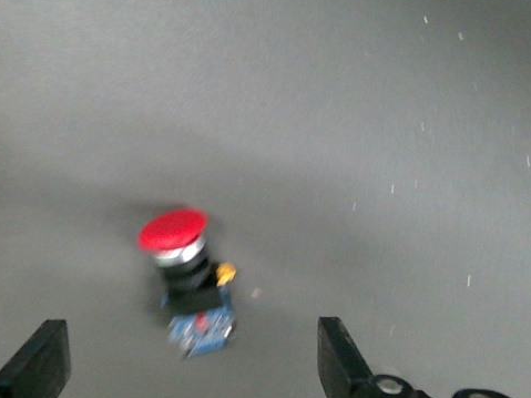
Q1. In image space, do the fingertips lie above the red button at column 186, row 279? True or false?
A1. False.

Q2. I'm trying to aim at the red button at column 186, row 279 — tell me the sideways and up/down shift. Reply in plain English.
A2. Aligning the claw with the red button at column 186, row 279 in the gripper frame takes 0.9cm left and 0.4cm up.

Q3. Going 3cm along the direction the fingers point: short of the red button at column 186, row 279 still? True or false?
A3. true

